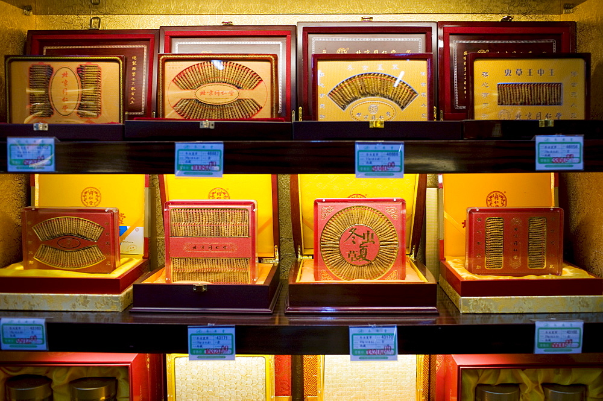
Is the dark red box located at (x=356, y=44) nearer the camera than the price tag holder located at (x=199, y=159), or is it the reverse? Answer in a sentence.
The price tag holder is closest.
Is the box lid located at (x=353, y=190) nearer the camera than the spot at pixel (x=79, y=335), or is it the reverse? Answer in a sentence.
The spot at pixel (x=79, y=335) is closest.
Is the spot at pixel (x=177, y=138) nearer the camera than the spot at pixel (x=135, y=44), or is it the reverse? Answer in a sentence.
The spot at pixel (x=177, y=138) is closest.
